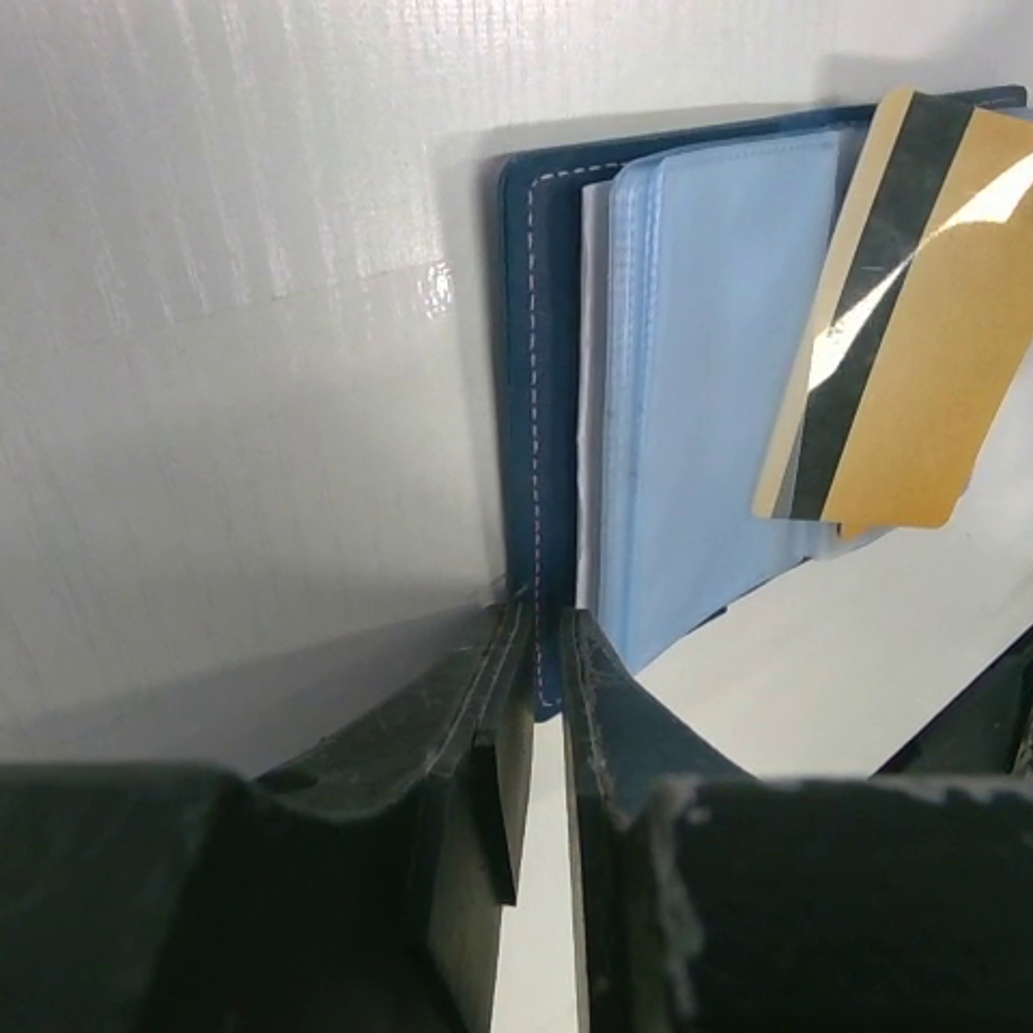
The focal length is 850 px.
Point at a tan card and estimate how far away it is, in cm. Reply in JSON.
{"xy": [924, 323], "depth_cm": 16.9}
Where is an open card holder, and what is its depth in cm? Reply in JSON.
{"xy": [700, 412], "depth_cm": 15.1}
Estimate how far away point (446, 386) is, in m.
0.12
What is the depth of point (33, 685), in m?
0.10
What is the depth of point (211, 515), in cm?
10.8
